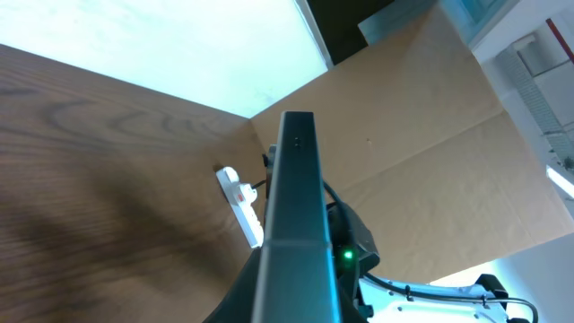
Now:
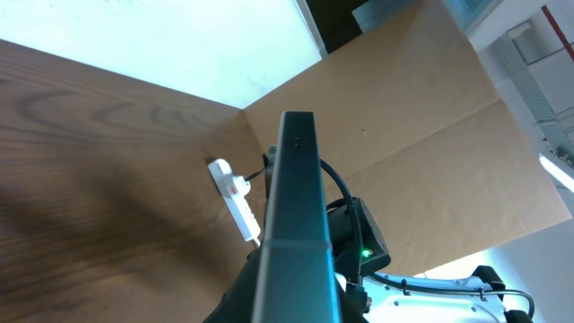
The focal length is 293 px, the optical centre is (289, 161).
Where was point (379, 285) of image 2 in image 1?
[383, 291]
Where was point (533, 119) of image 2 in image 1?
[539, 131]
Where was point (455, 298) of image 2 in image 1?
[457, 305]
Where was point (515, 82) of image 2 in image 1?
[520, 93]
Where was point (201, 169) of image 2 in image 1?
[209, 176]
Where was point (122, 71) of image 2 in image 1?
[136, 81]
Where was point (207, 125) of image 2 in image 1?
[215, 133]
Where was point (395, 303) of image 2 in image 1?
[399, 309]
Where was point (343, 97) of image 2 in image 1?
[349, 107]
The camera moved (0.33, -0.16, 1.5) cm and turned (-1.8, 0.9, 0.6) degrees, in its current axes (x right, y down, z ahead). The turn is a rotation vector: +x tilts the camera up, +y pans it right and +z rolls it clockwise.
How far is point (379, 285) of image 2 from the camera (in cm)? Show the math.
Match in image 1: (383, 291)
Lens distortion: small
Without the rotation = (383, 291) rotated by (1.8, -0.9, -0.6) degrees = (378, 279)
Disparity in y = 279 − 285 = -6 px, too small to triangulate
Depth by eye ≈ 32.9 cm
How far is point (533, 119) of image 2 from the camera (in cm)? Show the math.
Match in image 1: (539, 131)
Lens distortion: small
Without the rotation = (539, 131) rotated by (1.8, -0.9, -0.6) degrees = (532, 120)
Disparity in x = 532 − 533 = -1 px, too small to triangulate
Depth by eye ≈ 298.3 cm
